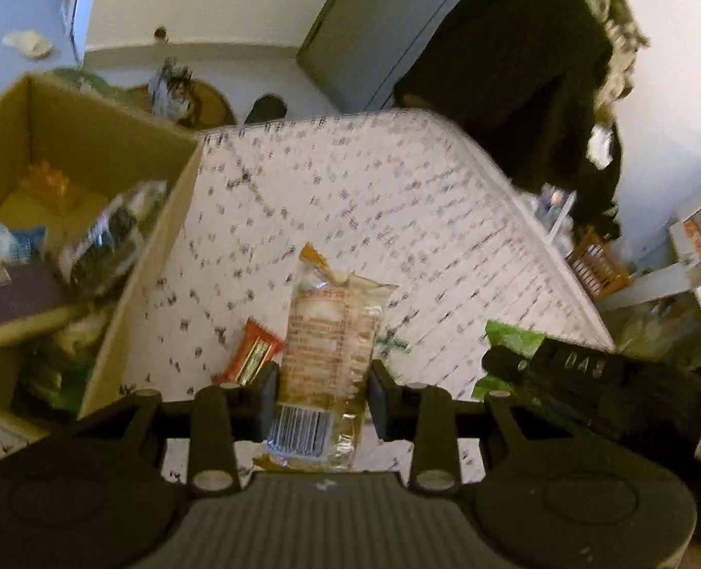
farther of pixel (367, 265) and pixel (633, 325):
Pixel (633, 325).
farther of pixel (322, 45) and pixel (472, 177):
Pixel (322, 45).
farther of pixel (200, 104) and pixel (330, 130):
Pixel (200, 104).
